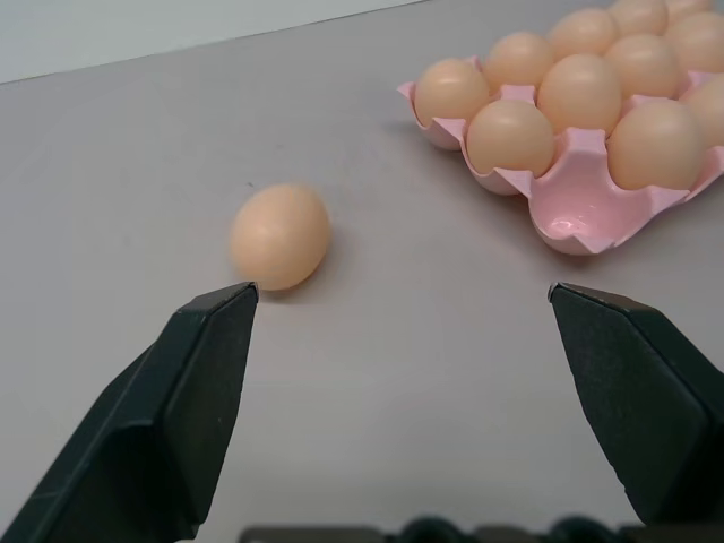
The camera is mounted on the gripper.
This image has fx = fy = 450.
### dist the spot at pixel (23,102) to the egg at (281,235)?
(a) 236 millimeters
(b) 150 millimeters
(a) 236 millimeters

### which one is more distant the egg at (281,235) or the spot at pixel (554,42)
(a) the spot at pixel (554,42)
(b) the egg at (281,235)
(a) the spot at pixel (554,42)

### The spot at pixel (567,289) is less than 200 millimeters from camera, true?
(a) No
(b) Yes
(b) Yes

